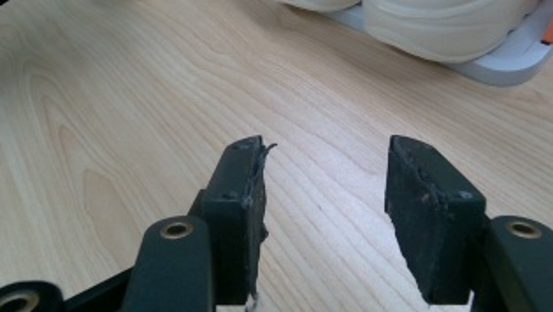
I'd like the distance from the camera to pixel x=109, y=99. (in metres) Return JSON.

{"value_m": 0.306}

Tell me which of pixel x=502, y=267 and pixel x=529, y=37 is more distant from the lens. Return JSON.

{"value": "pixel x=529, y=37"}

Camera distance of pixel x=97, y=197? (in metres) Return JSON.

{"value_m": 0.256}

